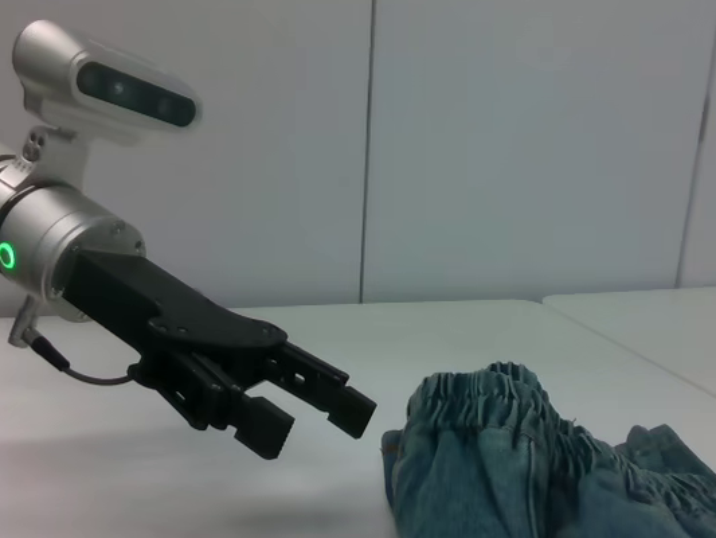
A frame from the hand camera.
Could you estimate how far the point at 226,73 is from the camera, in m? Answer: 0.730
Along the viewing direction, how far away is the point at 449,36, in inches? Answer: 30.3
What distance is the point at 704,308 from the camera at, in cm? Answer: 86.3
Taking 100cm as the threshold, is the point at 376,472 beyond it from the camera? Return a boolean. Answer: False
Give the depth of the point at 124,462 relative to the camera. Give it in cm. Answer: 47.5
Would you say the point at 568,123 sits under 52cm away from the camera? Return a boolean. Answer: False
